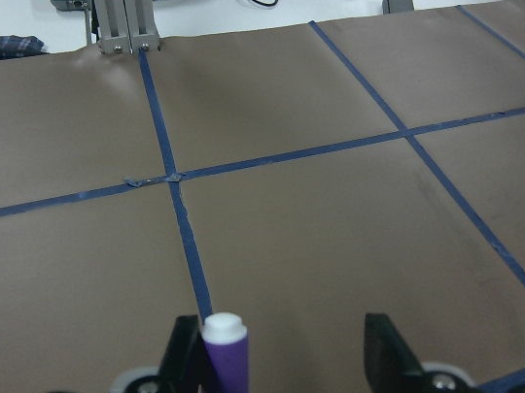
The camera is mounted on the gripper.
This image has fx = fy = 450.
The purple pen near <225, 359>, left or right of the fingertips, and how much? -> 1.9 cm to the left
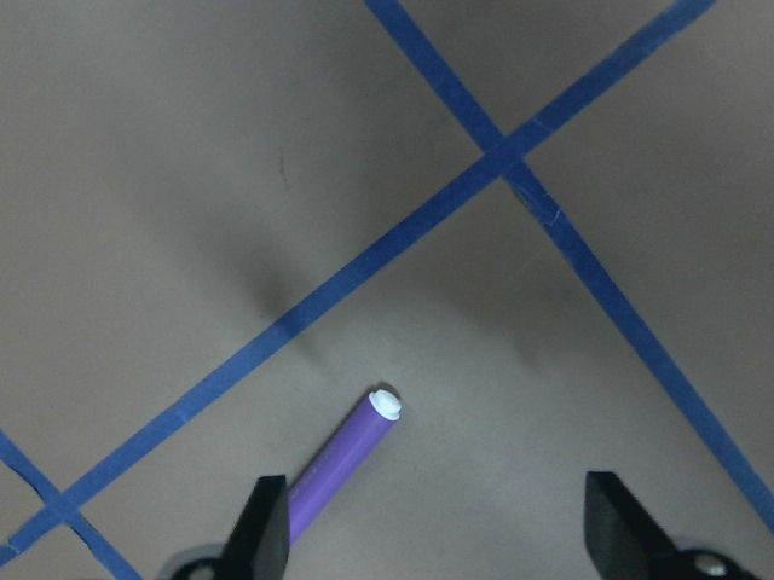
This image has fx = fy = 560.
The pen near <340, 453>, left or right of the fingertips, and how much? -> 3.3 cm to the left
